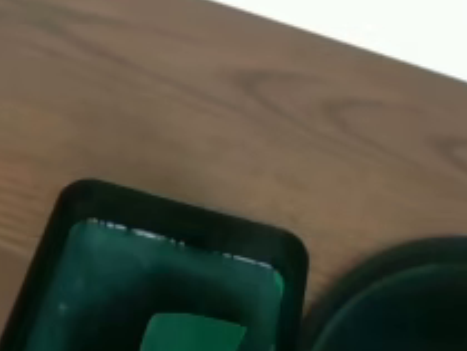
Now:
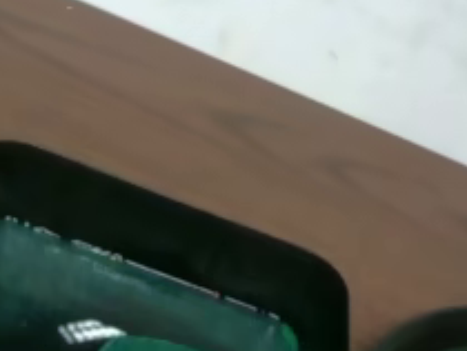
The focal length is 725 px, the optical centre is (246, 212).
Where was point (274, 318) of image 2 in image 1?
[268, 267]
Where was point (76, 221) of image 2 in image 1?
[135, 219]
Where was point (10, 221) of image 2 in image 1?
[91, 221]
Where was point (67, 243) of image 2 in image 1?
[129, 232]
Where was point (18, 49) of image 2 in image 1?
[81, 49]
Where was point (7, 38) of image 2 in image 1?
[71, 39]
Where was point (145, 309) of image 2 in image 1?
[182, 274]
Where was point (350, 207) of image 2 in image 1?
[341, 151]
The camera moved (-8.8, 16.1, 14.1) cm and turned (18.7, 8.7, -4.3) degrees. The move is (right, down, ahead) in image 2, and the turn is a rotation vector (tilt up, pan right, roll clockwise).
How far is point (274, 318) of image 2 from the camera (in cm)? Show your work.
Same point in image 1: (268, 267)
Lens distortion: small
Without the rotation = (268, 267) rotated by (-18.7, -8.7, 4.3) degrees = (140, 519)
Shift in y = 519 − 318 = 201 px
Pixels from centre = 519 − 212 = 307 px
Depth = (focal length × move down − pixels from centre × move ahead) ÷ shift = (725 × 16.1 − 307 × 14.1) ÷ 201 = (11672.5 − 4328.7) ÷ 201 = 7343.8 ÷ 201 = 36.5 cm
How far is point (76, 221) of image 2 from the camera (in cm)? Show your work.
Same point in image 1: (135, 219)
Lens distortion: small
Without the rotation = (135, 219) rotated by (-18.7, -8.7, 4.3) degrees = (-2, 457)
Shift in y = 457 − 221 = 236 px
Pixels from centre = 457 − 212 = 245 px
Depth = (focal length × move down − pixels from centre × move ahead) ÷ shift = (725 × 16.1 − 245 × 14.1) ÷ 236 = (11672.5 − 3454.5) ÷ 236 = 8218 ÷ 236 = 34.8 cm
